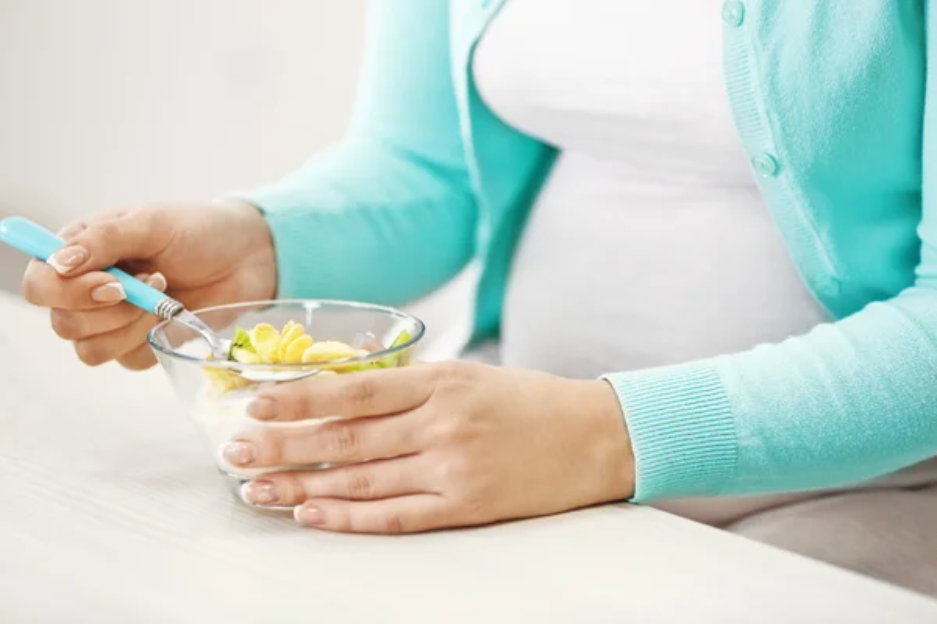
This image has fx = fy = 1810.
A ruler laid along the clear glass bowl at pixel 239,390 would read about 0.11 metres.
